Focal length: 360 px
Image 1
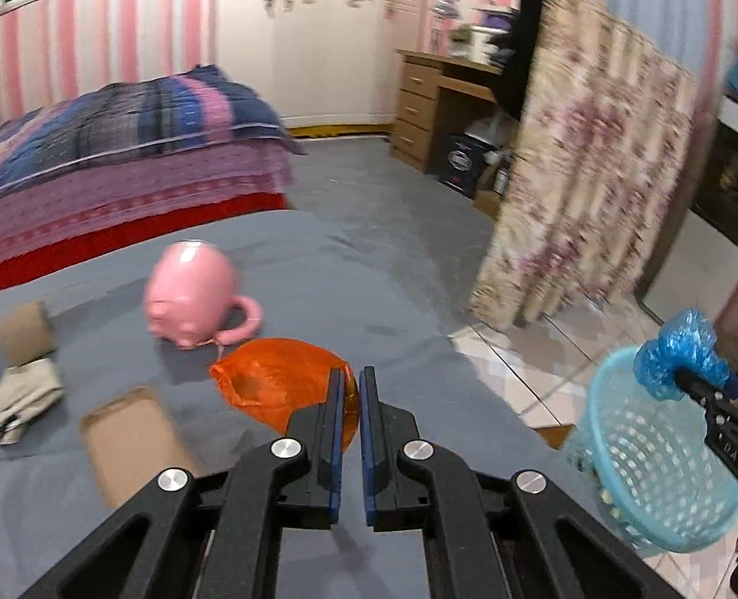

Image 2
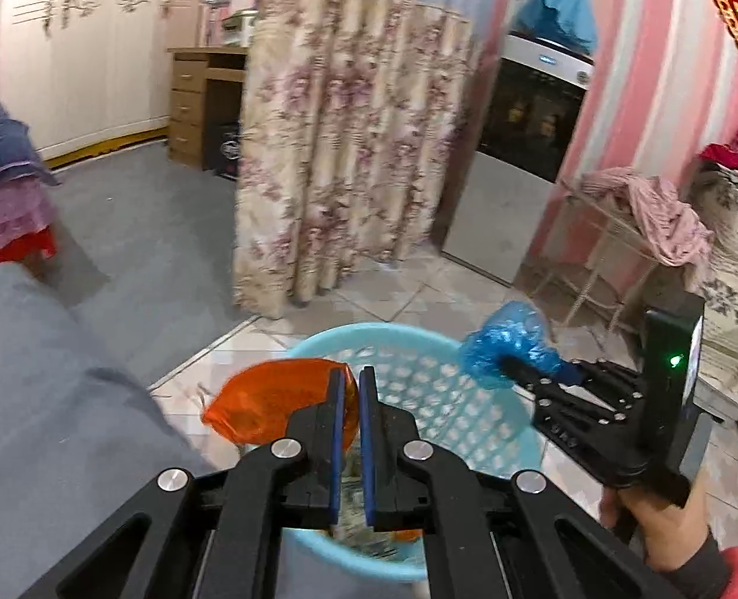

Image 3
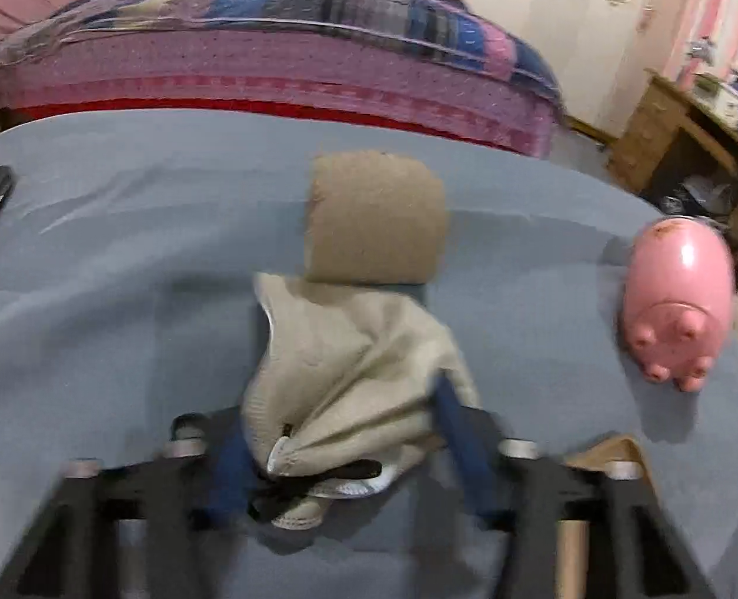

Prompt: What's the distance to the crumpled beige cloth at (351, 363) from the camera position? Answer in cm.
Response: 11.1 cm

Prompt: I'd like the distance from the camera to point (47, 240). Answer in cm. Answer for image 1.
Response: 81.4 cm

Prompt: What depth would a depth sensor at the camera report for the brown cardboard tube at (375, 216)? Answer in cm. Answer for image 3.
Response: 12.8 cm

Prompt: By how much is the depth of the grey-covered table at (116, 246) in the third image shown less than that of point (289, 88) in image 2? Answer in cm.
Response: 48.8 cm

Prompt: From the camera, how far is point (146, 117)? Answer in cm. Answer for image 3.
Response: 20.4 cm

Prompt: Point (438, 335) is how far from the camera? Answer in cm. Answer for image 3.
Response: 12.1 cm

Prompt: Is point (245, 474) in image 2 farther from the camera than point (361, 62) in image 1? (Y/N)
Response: N

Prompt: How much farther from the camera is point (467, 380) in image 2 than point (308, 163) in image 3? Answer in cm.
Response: 17.6 cm

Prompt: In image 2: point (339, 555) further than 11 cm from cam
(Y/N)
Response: Y

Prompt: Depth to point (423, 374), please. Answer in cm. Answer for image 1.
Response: 29.5 cm

